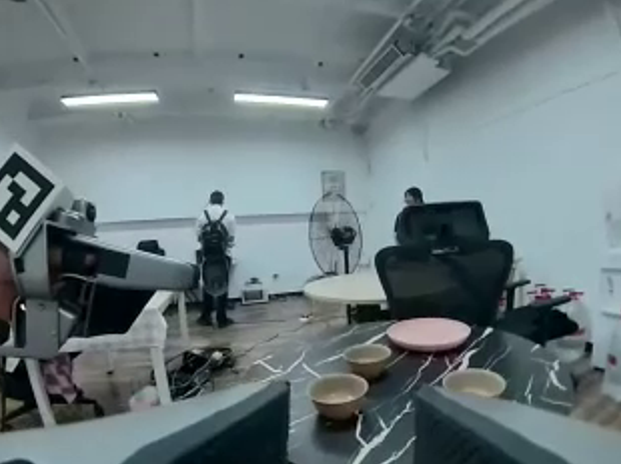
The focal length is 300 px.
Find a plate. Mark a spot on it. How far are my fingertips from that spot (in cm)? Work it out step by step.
Where the fingertips would meet: pixel (325, 386), depth ≈ 10.7 cm
Plate: pixel (427, 335), depth ≈ 90.6 cm
Ahead = object depth − fingertip depth = 90.6 − 10.7 = 79.9 cm
Right of the fingertips ≈ 26.6 cm
Down from the fingertips ≈ 23.2 cm
Straight-line distance = √(ahead² + right² + down²) = √(79.9² + 26.6² + 23.2²) = 87.3 cm
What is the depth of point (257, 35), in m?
3.083
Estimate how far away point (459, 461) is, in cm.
7.1
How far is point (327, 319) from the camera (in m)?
3.724
